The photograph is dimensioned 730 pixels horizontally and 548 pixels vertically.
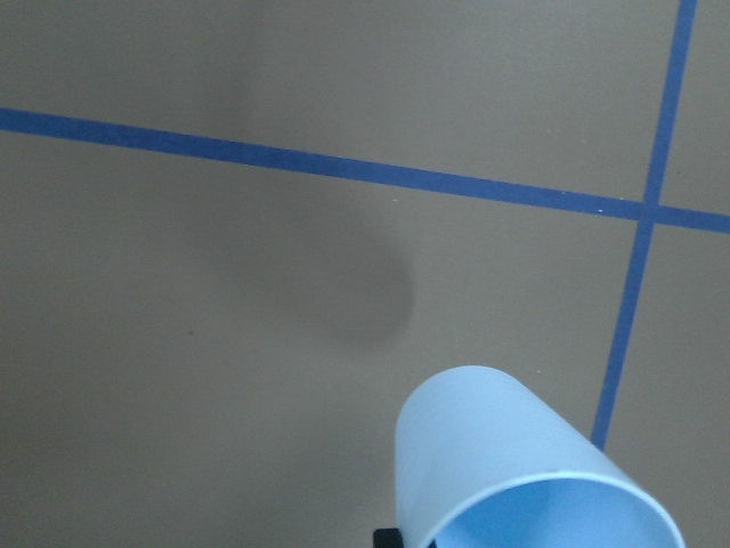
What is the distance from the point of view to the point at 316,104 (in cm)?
25.8

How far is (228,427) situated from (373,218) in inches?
5.22

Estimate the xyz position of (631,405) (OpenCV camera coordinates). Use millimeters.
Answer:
(155, 75, 308)

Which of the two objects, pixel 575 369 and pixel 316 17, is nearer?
pixel 316 17

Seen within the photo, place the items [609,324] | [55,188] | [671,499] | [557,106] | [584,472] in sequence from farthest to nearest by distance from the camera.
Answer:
1. [671,499]
2. [609,324]
3. [557,106]
4. [55,188]
5. [584,472]

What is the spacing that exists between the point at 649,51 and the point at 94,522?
0.380 m

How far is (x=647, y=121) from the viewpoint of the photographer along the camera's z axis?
28.1cm

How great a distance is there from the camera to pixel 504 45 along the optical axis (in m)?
0.265

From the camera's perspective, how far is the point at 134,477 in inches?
10.82

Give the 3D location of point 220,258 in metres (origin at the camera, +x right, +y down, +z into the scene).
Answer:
(-0.072, -0.009, 0.263)

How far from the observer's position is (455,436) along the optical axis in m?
0.162

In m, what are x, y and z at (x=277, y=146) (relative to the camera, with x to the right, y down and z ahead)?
(-0.043, -0.063, 0.259)

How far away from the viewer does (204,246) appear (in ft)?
0.858

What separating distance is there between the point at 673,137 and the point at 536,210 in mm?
85

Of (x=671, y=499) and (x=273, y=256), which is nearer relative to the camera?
(x=273, y=256)

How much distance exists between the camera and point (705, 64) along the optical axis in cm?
28.1

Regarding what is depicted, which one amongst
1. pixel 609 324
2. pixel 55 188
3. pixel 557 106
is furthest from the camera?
pixel 609 324

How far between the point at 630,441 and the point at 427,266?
0.537 ft

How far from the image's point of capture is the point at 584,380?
0.301 m

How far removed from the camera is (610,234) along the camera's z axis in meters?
0.289

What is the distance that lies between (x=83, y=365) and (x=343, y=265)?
139 millimetres

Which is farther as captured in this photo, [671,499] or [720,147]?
[671,499]

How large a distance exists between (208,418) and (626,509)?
196mm
